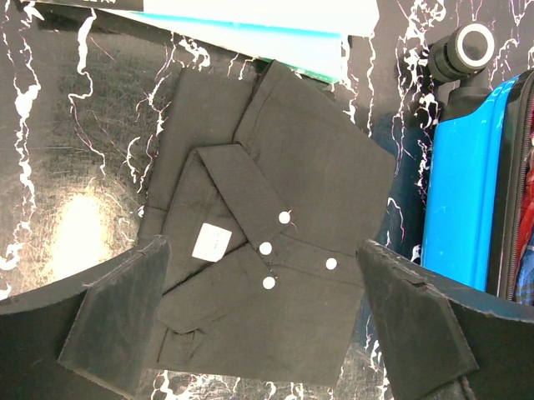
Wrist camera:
hmm, the luggage at [457, 208]... left of my hand or right?

Right.

What's the z-distance of the luggage at [457, 208] from the camera (cm)?

34.9 cm.

Along the line the hand is pointing, how far ahead of the fingertips does the folded black shirt at [275, 242] lie (cm)?

9.3 cm.

left/right distance from the fingertips to the folded black shirt at [275, 242]
Report lengths in cm.

0.8 cm to the right.

